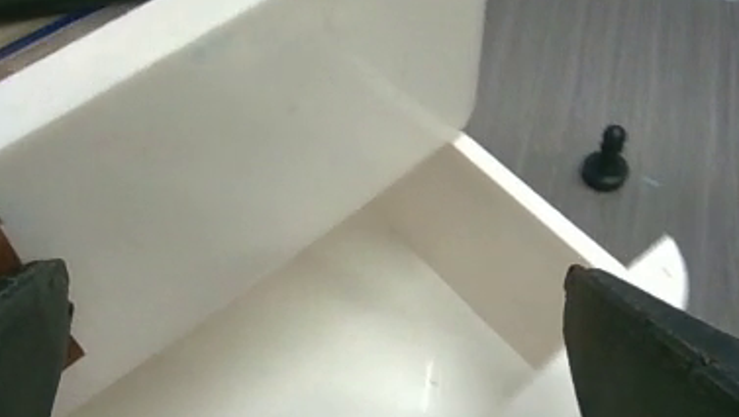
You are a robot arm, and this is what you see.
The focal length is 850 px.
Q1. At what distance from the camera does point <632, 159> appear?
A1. about 409 mm

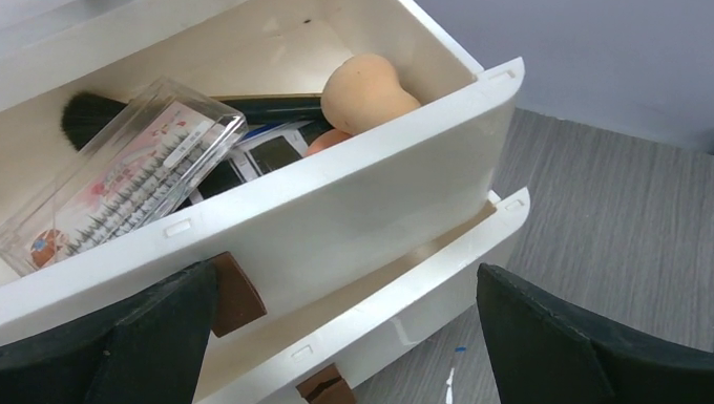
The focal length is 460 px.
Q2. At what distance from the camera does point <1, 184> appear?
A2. about 234 mm

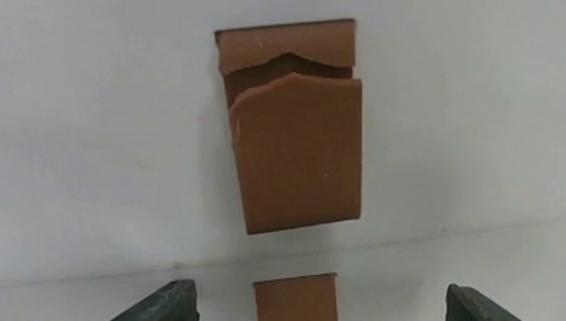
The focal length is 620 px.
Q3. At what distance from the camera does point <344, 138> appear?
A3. about 98 mm

